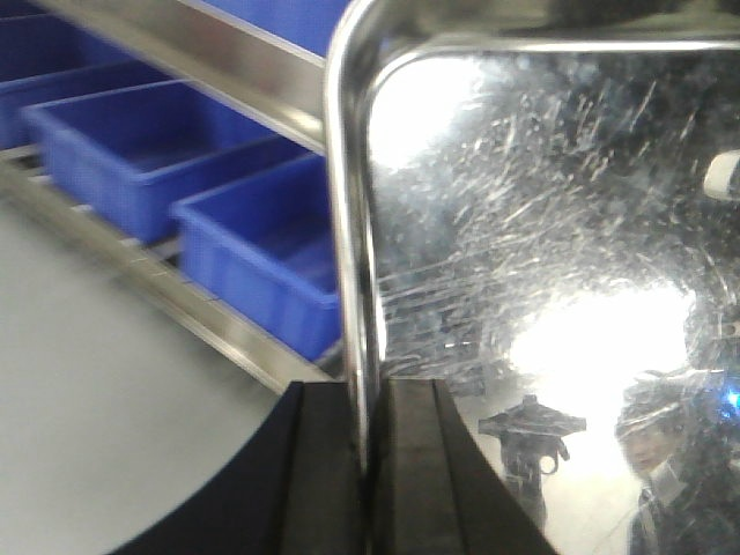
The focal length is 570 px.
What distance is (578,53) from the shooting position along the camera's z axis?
0.166 metres

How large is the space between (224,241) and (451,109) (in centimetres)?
85.9

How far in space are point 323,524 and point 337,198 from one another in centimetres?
8.2

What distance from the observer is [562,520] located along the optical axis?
17.1 centimetres

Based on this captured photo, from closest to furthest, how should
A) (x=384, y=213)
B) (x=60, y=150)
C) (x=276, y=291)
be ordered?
(x=384, y=213), (x=276, y=291), (x=60, y=150)

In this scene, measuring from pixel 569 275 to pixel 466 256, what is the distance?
0.102 ft

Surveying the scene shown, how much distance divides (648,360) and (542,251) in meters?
0.045

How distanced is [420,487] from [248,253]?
0.912 metres

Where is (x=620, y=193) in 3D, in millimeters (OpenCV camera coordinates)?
(80, -18, 174)

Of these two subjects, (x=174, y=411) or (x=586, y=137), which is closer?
(x=586, y=137)

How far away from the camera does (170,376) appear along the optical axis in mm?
1039

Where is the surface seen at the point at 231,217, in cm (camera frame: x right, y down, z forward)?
(-25.1, -7.2, 116.6)

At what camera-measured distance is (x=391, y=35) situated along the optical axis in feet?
0.496

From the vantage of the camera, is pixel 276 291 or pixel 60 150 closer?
pixel 276 291

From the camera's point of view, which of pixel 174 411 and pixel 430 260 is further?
pixel 174 411

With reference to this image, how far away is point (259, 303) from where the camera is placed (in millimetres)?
1014

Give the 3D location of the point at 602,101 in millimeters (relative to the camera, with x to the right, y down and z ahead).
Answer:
(75, -46, 174)

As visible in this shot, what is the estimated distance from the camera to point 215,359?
1330 millimetres

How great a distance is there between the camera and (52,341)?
123.2 cm

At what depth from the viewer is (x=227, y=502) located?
0.074 metres

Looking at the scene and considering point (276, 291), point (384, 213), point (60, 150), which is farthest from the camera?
point (60, 150)

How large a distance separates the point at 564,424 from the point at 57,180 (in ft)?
4.500

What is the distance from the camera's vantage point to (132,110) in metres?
1.406
